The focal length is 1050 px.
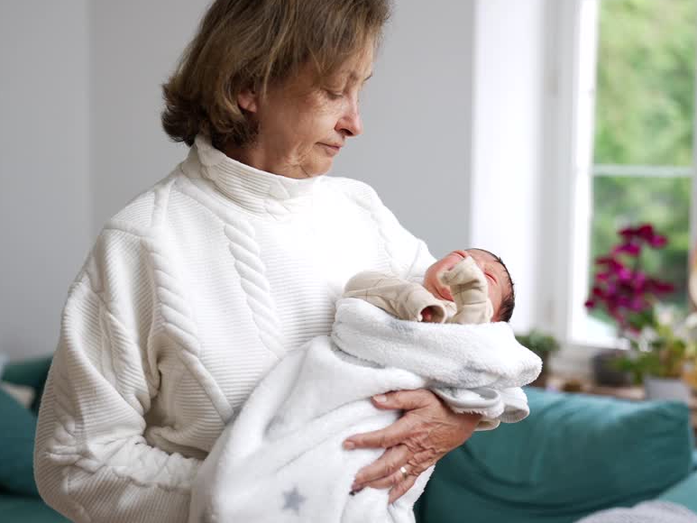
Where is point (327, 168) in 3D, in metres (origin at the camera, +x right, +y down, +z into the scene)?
(-0.03, -0.12, 1.39)

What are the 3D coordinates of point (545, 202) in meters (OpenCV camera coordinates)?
(0.71, -0.21, 3.75)

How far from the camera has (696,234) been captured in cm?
346

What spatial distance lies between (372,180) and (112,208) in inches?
46.1

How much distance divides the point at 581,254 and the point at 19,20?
2.21 meters

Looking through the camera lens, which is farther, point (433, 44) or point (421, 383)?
point (433, 44)

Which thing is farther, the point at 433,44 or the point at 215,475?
the point at 433,44

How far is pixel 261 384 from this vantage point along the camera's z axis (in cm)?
123

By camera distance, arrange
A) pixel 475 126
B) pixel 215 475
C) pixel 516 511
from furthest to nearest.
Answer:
pixel 475 126 > pixel 516 511 > pixel 215 475

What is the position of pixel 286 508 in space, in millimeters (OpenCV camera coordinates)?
(-69, 272, 1166)

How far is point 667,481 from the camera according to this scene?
251 centimetres

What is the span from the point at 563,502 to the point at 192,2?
7.41ft

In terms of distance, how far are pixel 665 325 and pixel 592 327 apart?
0.44m

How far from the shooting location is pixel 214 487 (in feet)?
3.77

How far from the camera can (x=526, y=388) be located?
2962 mm

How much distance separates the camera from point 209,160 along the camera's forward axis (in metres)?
1.33

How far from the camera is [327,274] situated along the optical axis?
1363mm

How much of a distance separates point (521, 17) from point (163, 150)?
1.39 meters

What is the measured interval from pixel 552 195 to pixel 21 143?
1.95 metres

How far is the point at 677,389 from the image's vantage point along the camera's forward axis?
3.15m

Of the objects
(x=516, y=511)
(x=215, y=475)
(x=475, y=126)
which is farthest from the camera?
(x=475, y=126)

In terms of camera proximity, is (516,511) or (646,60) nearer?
(516,511)

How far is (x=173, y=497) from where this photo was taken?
1210 mm
